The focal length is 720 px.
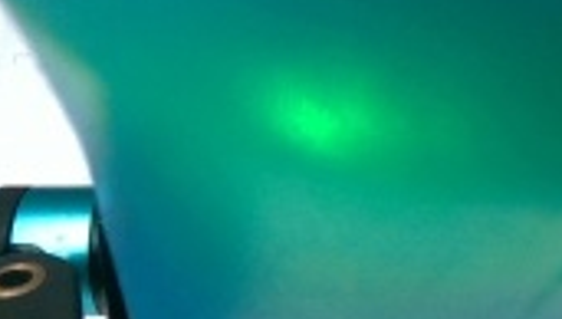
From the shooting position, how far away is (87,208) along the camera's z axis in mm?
90

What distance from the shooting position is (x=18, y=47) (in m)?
0.297

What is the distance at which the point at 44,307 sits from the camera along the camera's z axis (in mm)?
69

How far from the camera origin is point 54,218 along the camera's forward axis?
0.291ft
